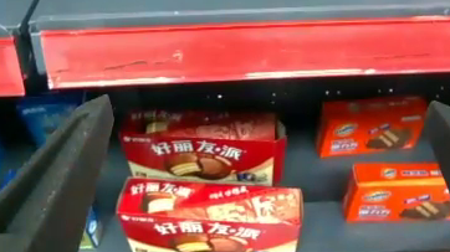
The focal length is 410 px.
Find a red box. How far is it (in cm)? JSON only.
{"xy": [188, 219], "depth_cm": 52.2}
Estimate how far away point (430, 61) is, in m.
0.308
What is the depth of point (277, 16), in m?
0.287
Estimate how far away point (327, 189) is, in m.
0.682
